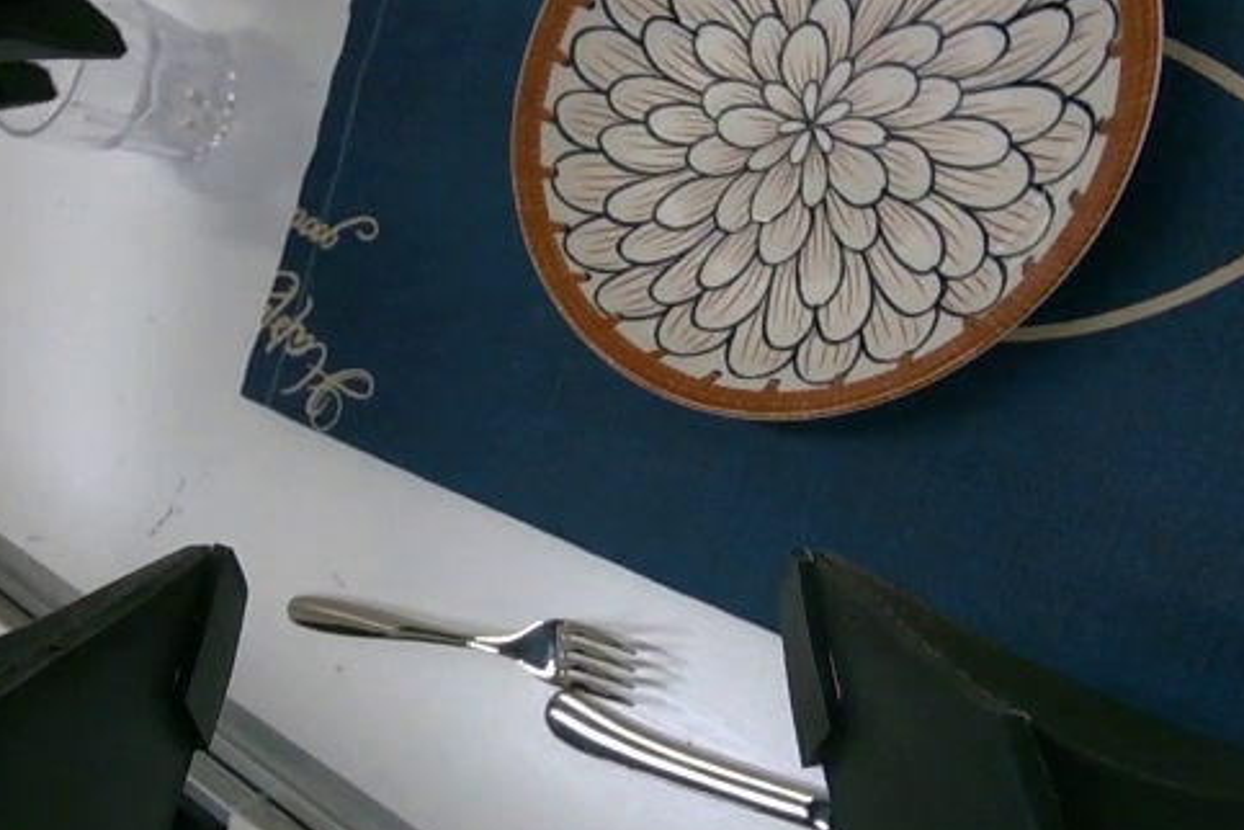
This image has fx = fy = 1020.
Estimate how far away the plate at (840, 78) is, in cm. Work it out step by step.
Physical size ≈ 20.3 cm
Opposite edges: (513, 126), (1144, 126)
Size in pixels = 1144 − 513 = 631 px
Depth = focal length × physical size / size in pixels = 1020 × 20.3 / 631 = 32.8 cm
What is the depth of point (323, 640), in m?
0.468
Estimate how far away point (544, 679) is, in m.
0.403
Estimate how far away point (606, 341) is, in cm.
35.1
